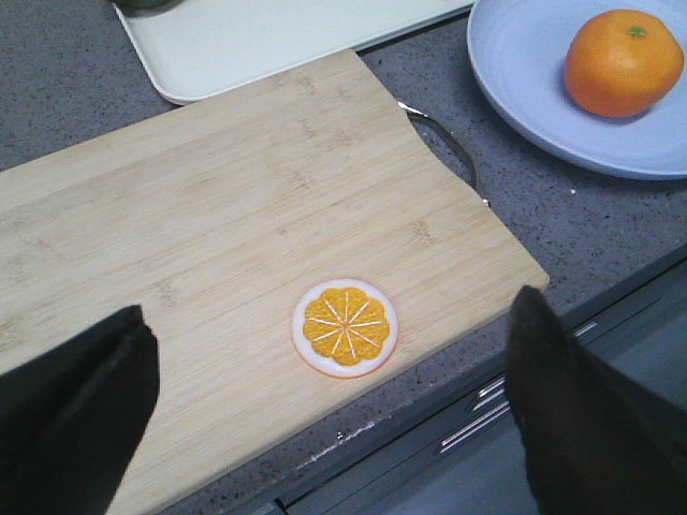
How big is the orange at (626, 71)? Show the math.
Real span ~ 7.4 cm
Edges: (588, 21), (651, 104)
Span in pixels = sqrt((651 - 588)**2 + (104 - 21)**2) = 104 px
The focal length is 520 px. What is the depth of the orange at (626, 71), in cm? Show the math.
Depth = focal length * real span / span in pixels = 520 * 7.4 / 104 = 37.0 cm
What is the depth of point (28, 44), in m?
0.446
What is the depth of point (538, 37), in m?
0.445
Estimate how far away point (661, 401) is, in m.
0.074
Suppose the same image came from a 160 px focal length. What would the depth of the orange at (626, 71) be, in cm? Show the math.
Depth = focal length * real span / span in pixels = 160 * 7.4 / 104 = 11.4 cm
